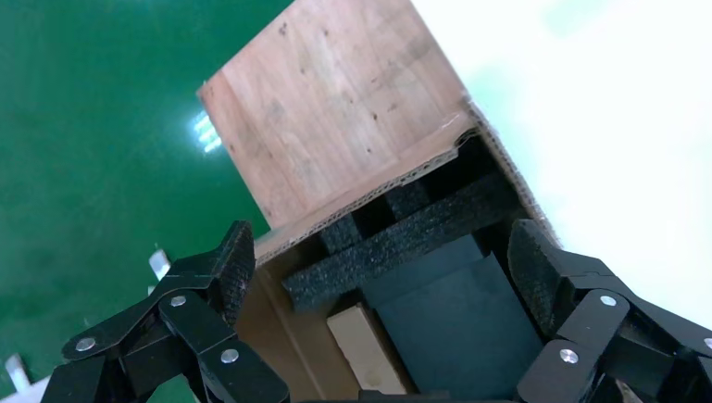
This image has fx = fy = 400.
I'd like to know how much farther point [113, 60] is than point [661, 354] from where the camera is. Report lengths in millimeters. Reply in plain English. The additional distance from the camera to point [113, 60], beyond point [661, 354], is 302 mm.
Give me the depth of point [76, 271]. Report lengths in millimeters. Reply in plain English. In camera coordinates, point [76, 271] has a depth of 444 mm.
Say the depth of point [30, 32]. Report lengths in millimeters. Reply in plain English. Seen from the camera, point [30, 32] lies at a depth of 412 mm.
